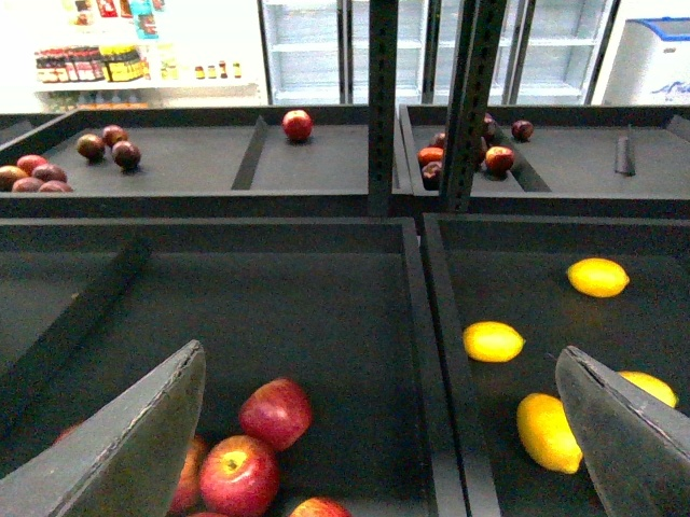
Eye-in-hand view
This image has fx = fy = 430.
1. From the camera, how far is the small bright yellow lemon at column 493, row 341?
About 60.3 cm
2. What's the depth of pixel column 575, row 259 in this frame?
About 84.0 cm
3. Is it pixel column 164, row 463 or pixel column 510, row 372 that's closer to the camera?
Pixel column 164, row 463
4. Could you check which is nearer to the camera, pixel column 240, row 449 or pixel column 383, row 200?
Pixel column 240, row 449
